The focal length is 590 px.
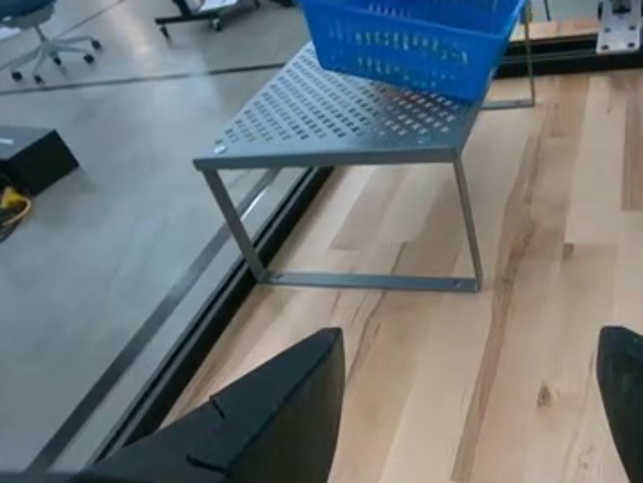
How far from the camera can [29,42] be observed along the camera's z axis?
16.533 ft

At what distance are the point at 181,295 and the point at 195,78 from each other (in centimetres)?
202.0

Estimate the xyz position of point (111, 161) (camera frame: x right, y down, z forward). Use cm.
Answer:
(-103.2, -39.8, 314.3)

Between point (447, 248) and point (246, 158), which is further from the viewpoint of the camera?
point (447, 248)

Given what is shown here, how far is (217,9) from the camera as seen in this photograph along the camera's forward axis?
14.068 feet

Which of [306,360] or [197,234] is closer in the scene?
[306,360]

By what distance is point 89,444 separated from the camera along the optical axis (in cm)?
168.9

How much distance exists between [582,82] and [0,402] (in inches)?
76.75

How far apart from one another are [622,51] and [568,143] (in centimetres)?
17.7

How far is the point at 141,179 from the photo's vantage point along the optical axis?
2874 millimetres

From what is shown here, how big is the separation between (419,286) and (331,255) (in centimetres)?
10.5

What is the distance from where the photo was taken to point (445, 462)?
353 millimetres

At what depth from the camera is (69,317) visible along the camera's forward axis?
86.58 inches

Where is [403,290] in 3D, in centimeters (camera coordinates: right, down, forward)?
(6.9, 4.1, 48.4)

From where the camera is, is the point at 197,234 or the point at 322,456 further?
the point at 197,234

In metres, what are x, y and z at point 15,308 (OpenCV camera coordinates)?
(-1.104, 0.246, 2.352)

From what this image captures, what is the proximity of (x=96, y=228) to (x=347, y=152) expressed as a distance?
95.47 inches

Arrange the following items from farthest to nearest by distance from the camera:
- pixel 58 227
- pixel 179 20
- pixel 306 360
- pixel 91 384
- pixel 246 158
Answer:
pixel 179 20 > pixel 58 227 > pixel 91 384 > pixel 246 158 > pixel 306 360

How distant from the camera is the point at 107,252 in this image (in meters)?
2.459

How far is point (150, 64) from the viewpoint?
4.172 metres

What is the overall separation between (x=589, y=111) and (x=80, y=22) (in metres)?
5.455

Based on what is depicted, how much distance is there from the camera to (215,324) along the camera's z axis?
1.689ft

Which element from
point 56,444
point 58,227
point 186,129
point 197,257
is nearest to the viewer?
point 56,444
